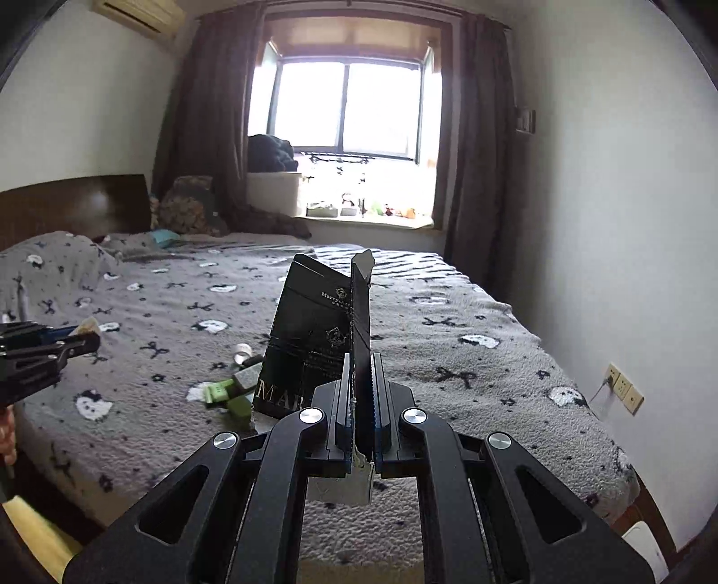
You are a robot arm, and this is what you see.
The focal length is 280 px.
> What's the distance from my viewpoint to the flattened black carton located at column 314, row 333?
A. 0.4 ft
B. 0.2 ft
A
> The spot at pixel column 395, row 346 is how far from the camera?
A. 1.8 ft
B. 1.1 ft
A
> Checking: how far is the flattened black carton located at column 314, row 333 from the spot at pixel column 404, row 207?
A. 22.4 ft
B. 5.0 ft
C. 13.5 ft
D. 8.2 ft
D
> What depth would a depth sensor at the camera report for the spot at pixel column 396, row 272?
A. 1.7 ft
B. 3.6 ft
B
> closer one? the spot at pixel column 490, row 222 / the spot at pixel column 334, row 103
A. the spot at pixel column 334, row 103
B. the spot at pixel column 490, row 222
B
> Estimate the depth separation of the spot at pixel column 404, row 207 relative to the spot at pixel column 241, row 328.
A. 1.6 ft
B. 2.5 ft
C. 6.1 ft
D. 3.9 ft
C
> depth from camera for the spot at pixel column 344, row 109
A. 7.0 ft
B. 4.5 ft
A
